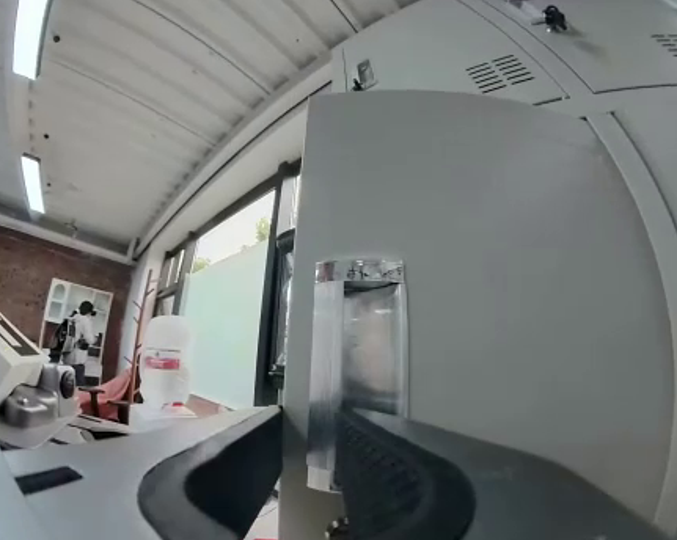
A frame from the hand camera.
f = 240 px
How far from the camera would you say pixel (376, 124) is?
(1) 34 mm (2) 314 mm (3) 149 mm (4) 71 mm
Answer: (3) 149 mm
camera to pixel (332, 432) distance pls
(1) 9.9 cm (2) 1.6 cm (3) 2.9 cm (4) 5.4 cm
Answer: (1) 9.9 cm
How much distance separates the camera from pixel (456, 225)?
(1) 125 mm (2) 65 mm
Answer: (1) 125 mm
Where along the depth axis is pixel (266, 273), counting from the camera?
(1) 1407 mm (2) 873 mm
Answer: (1) 1407 mm
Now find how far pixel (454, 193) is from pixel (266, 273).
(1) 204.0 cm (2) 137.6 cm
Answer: (2) 137.6 cm
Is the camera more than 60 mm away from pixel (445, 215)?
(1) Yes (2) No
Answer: (1) Yes
